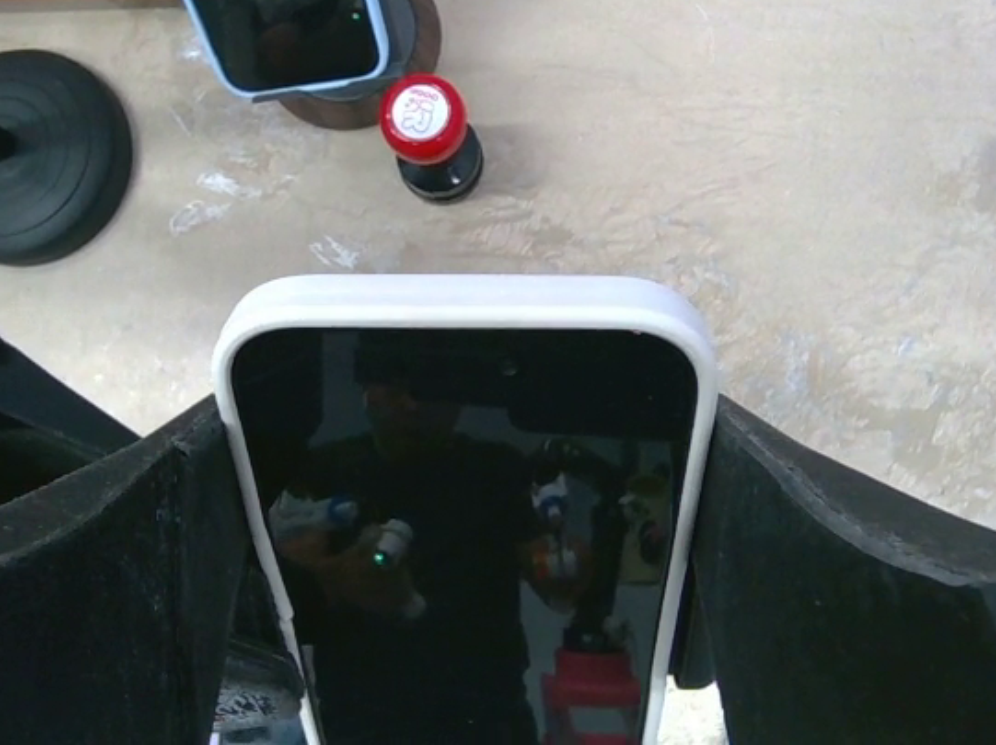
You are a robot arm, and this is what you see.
(1) Horizontally in the image, is the taller stand at (23,146) on the left or the right of the phone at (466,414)?
A) right
B) left
Solution: B)
(2) The taller stand at (23,146) stays put; if you carried the red knob there, would you move it right or left across the image?
A) left
B) right
Solution: A)
(3) If the gripper picked up the phone, would it bring it closer to the camera or farther from the camera to place it at the taller stand at (23,146)?
A) closer
B) farther
Solution: B)
(4) The red knob stays put while the phone is moved to it. Is that move closer to the camera or farther from the camera?
A) farther
B) closer
Solution: A)
(5) Considering only the image's vertical axis, to reach the phone, which way does the taller stand at (23,146) need to move?
A) up
B) down
Solution: B)
(6) In the image, to move the phone to the red knob, is the direction down or up?
A) up
B) down
Solution: A)
(7) Does the red knob measure narrower than 70 mm?
A) Yes
B) No
Solution: A)
